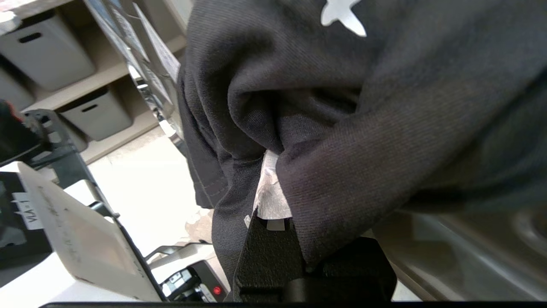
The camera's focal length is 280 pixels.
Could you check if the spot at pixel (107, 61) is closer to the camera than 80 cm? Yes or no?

No

